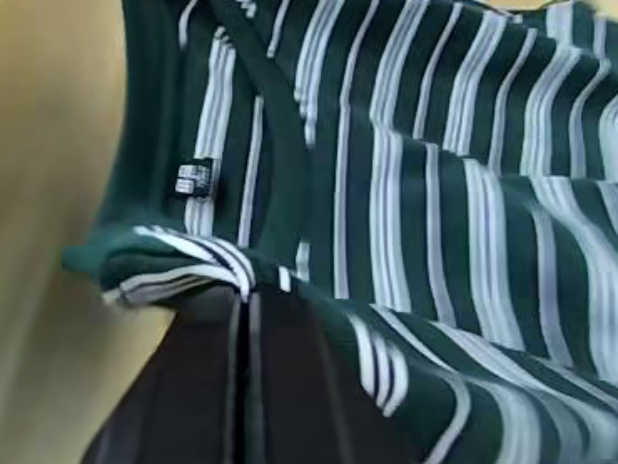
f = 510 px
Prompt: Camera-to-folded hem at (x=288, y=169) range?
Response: 0.202 meters.

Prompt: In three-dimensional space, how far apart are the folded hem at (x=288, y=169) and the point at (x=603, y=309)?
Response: 0.116 meters.

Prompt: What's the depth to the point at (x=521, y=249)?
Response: 0.179 meters.

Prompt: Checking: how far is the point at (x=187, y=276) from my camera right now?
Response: 0.105 meters.

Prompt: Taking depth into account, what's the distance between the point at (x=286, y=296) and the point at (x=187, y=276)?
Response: 0.029 meters.

